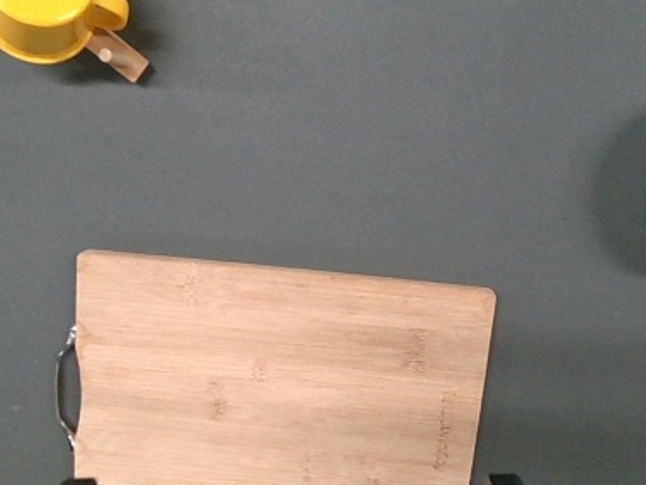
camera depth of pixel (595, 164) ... 50 cm
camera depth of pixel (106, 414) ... 54 cm
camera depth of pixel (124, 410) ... 54 cm
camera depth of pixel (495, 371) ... 53 cm
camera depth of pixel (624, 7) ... 49 cm
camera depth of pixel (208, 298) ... 52 cm
